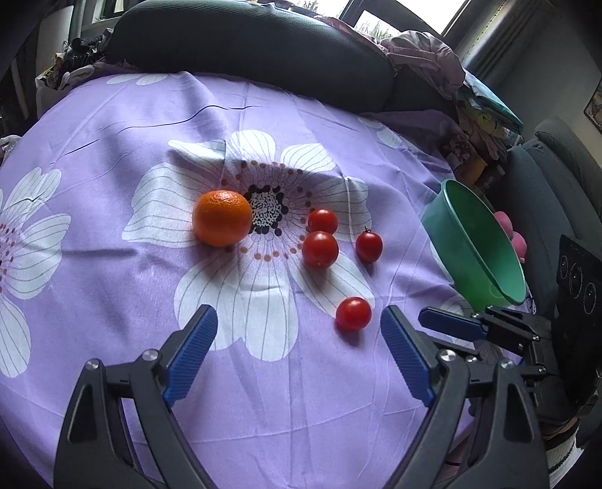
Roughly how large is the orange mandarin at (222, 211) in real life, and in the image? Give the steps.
True size ≈ 4.1 cm
Edges: (222, 189), (222, 247)
Apparent size = 247 − 189 = 58 px
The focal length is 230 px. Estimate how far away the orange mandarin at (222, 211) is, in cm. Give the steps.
Distance from the camera = focal length × true size ÷ apparent size = 230 × 4.1 ÷ 58 = 16.3 cm
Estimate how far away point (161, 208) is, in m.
0.143
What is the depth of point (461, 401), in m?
0.044
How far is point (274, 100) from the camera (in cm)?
35.6
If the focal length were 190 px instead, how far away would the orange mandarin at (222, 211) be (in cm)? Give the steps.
Distance from the camera = focal length × true size ÷ apparent size = 190 × 4.1 ÷ 58 = 13.4 cm
